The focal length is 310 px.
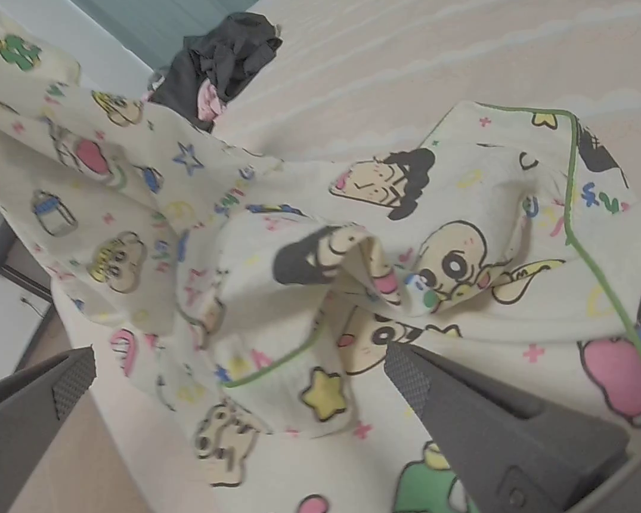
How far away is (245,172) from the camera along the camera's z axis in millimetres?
202

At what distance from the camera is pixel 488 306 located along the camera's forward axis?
4.94 inches

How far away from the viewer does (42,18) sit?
118.3cm

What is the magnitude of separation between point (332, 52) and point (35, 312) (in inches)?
103.26

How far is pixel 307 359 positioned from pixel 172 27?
7.680 ft

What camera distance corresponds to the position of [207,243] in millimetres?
198

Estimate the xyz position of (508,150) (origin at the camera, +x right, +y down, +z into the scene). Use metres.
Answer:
(0.090, -0.044, 0.134)

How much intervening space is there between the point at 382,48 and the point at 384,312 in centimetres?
26.3

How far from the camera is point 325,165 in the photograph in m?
0.202

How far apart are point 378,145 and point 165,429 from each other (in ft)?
0.823

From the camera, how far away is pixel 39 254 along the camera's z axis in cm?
16.4

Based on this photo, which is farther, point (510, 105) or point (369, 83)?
point (369, 83)

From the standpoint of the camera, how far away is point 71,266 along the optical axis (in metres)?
0.172

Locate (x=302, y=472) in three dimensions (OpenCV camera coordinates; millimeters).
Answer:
(-3, 101, 135)

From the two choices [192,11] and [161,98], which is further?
[192,11]

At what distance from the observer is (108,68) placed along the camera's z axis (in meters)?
1.687

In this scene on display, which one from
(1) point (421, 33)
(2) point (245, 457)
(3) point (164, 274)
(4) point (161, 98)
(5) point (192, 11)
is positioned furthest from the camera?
(5) point (192, 11)

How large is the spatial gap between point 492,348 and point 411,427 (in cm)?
4.4

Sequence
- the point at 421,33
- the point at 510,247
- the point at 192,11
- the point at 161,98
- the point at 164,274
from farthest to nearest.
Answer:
the point at 192,11 > the point at 161,98 > the point at 421,33 > the point at 164,274 > the point at 510,247

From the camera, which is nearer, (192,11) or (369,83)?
(369,83)

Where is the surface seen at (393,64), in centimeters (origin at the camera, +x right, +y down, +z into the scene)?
(7.4, -16.4, 24.5)

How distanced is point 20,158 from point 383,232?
0.747ft

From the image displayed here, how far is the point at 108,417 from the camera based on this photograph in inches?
9.26
